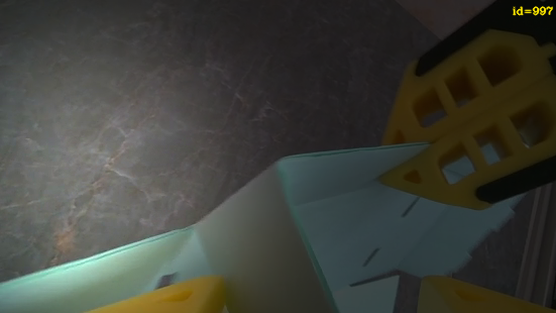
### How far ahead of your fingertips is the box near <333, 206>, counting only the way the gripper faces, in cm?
5.3 cm

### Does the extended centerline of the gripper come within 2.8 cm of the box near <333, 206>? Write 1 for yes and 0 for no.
1

